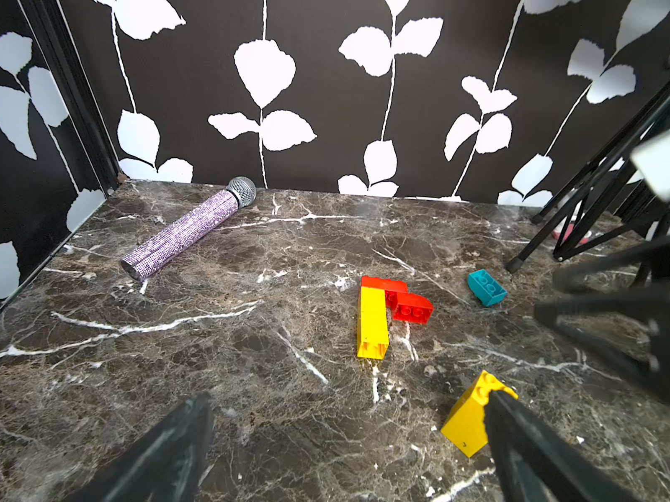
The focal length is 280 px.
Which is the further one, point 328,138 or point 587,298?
point 328,138

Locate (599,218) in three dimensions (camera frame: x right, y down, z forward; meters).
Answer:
(0.648, -0.073, 0.664)

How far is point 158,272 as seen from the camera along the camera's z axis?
15.51 inches

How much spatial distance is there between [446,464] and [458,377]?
0.091 meters

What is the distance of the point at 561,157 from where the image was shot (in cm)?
61.3

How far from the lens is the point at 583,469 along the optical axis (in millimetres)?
61

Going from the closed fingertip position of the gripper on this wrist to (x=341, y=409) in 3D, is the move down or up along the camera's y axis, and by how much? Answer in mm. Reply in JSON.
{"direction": "down", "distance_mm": 104}

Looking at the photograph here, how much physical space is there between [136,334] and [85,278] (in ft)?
0.392

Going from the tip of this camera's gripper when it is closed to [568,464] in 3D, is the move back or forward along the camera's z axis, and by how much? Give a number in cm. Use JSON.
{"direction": "back", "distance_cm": 3.4}

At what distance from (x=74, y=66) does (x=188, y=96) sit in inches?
6.41

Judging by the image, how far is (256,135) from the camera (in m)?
0.546

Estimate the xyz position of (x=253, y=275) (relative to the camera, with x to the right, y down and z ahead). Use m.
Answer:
(-0.116, 0.032, 0.410)

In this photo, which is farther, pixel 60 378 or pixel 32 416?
pixel 60 378

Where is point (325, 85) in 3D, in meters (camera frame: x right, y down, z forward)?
(-0.016, -0.280, 0.502)

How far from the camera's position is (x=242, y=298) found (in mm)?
379

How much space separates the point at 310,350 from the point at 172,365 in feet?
0.479

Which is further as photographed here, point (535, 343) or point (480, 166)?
point (480, 166)

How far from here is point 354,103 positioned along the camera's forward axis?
1.718ft

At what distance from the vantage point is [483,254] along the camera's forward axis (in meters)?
0.507

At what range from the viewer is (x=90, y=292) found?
0.359 meters

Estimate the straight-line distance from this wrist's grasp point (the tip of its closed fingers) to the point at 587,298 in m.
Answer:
0.176

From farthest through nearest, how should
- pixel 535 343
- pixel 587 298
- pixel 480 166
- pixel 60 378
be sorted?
pixel 480 166
pixel 535 343
pixel 60 378
pixel 587 298

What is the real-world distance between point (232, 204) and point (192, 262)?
0.367 feet

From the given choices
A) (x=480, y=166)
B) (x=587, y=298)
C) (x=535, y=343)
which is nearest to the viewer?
(x=587, y=298)

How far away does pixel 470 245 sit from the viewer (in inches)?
20.56

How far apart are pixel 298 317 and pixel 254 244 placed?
0.151 metres

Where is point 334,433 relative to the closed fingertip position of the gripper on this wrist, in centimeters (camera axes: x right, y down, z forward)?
(-0.3, 11.7, 18.0)
